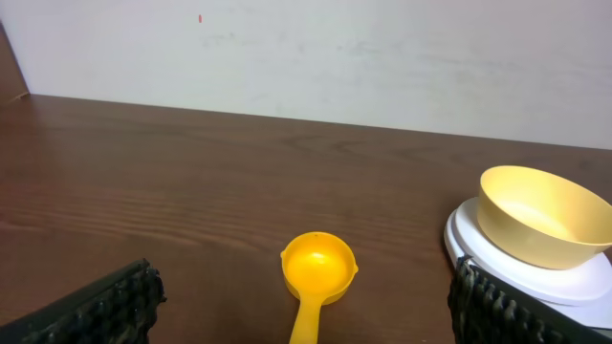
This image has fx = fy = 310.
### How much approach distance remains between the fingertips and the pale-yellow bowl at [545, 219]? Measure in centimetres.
20.6cm along the approach axis.

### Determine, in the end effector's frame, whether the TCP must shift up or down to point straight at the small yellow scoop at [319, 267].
Go down.

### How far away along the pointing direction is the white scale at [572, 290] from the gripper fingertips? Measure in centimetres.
12.3cm along the approach axis.

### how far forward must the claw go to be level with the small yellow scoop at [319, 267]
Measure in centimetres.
15.4cm forward.

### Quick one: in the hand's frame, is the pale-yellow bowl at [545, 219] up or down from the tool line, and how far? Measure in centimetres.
It's 11.9cm down in the gripper's frame.

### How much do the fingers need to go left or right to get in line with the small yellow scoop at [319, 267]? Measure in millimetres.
11mm to the right, roughly.

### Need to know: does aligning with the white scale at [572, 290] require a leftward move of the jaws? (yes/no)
no

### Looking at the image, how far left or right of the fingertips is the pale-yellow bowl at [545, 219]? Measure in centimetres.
About 25.6cm to the right.

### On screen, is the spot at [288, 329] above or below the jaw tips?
In the image, the spot at [288, 329] is below the jaw tips.

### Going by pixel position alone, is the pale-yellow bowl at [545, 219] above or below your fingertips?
The pale-yellow bowl at [545, 219] appears above the fingertips in the 2D image.

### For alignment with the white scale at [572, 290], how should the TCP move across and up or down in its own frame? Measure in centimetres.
Move the gripper 22.7cm to the right and 13.5cm down.

